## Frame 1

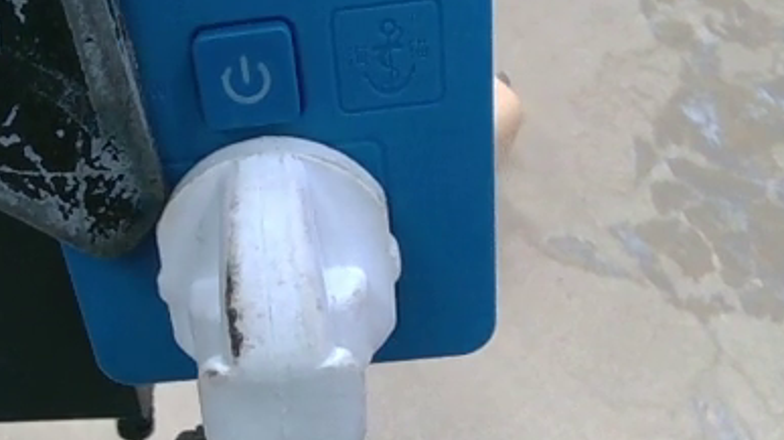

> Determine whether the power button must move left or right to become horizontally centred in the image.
Right
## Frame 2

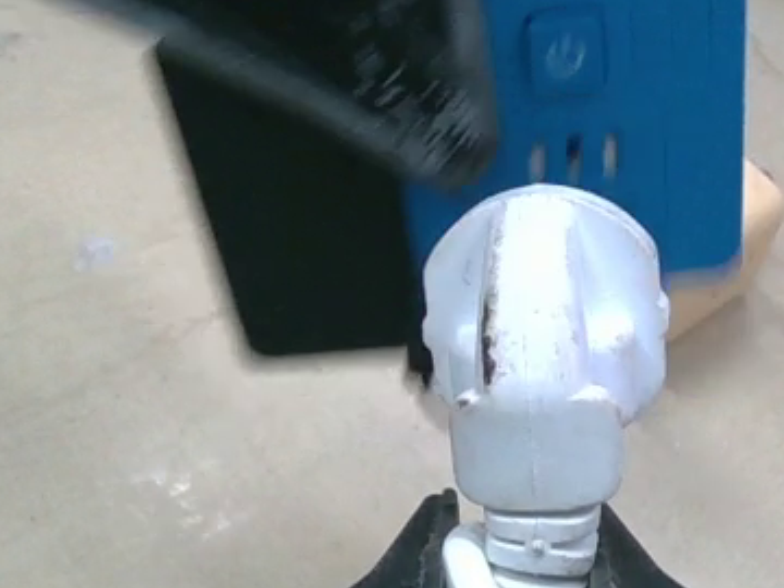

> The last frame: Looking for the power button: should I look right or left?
Right
